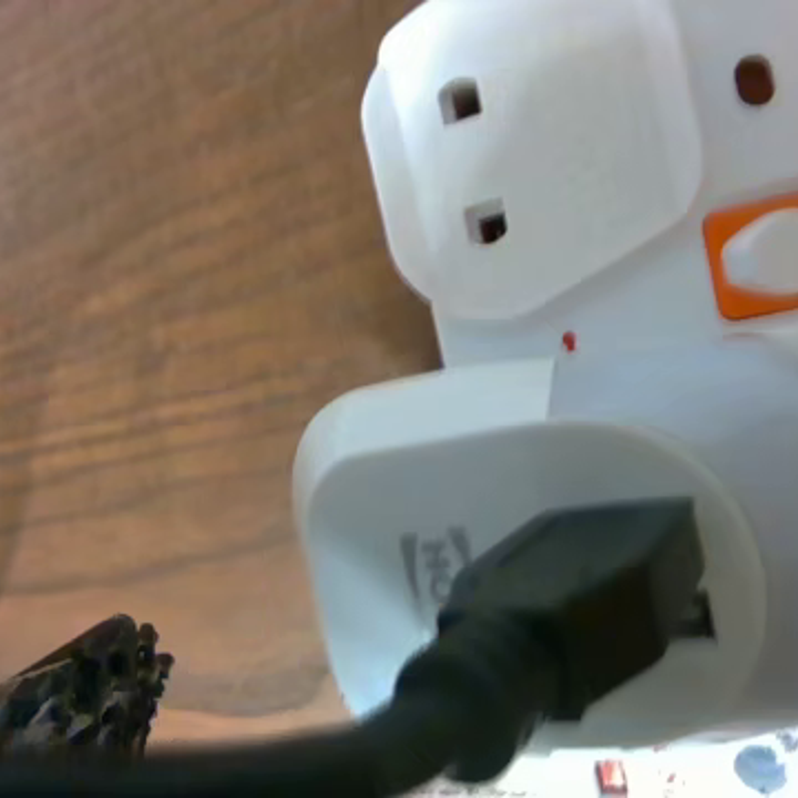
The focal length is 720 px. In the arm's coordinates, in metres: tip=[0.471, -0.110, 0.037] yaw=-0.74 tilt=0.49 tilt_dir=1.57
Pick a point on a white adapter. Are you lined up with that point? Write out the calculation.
White adapter: pixel (457, 451)
Spot straight below the gripper: (548, 561)
Gap right in the image: about 0.005 m, after correcting for the viewing angle (in raw pixels, the point is left of the landing spot)
Gap up in the image: about 0.030 m
Image right, in the arm's axes = (cos(yaw), sin(yaw)) = (cos(-0.74), sin(-0.74)) = (0.738, -0.674)
Image up, in the arm's axes = (-sin(yaw), cos(yaw)) = (0.674, 0.738)
Move = gap right * image right + gap up * image up = 0.005 * (0.738, -0.674) + 0.030 * (0.674, 0.738) = (0.024, 0.019) m
New position = tip + move = (0.471, -0.110) + (0.024, 0.019) = (0.495, -0.091) m
Distance to move = sqrt(0.024^2 + 0.019^2) = 0.031 m
Lined up (within 0.02 m)? 0.031 >= 0.02, so no
